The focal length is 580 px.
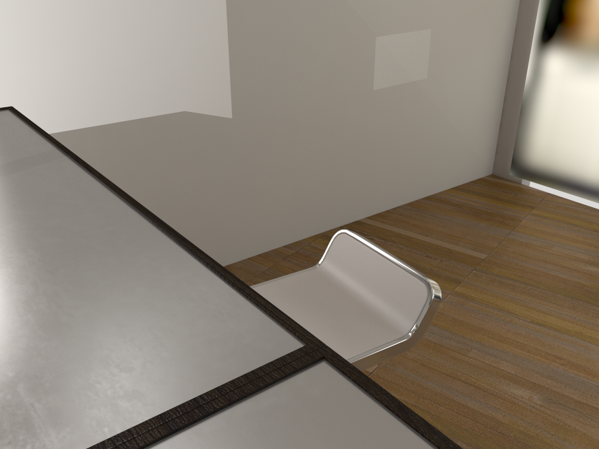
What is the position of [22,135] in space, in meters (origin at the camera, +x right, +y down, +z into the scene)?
(-0.72, -0.23, 1.50)

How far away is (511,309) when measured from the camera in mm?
2833

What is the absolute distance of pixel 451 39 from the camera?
3.68 metres

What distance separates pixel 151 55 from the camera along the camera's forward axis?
2.50 m

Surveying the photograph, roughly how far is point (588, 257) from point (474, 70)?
56.7 inches

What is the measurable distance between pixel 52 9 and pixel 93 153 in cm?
60

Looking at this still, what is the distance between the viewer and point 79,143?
8.01 ft

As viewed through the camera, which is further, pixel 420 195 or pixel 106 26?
pixel 420 195

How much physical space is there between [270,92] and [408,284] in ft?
5.83

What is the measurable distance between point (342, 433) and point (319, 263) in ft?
3.60

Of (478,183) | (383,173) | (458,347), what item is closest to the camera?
(458,347)

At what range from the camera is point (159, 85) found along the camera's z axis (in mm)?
2574

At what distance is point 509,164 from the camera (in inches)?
172

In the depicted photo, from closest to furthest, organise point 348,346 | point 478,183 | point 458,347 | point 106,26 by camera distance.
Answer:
point 348,346
point 106,26
point 458,347
point 478,183

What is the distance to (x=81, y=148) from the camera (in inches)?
96.6

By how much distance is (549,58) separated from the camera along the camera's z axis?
3898 millimetres

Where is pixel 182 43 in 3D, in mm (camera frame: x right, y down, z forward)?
(-517, -802, 2573)

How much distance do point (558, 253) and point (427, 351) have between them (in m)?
1.29

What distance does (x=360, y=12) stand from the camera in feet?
10.3

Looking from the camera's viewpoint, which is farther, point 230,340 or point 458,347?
point 458,347

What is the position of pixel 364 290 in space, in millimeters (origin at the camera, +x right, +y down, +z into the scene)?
(169, 172, 1536)

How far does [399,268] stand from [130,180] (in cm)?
159
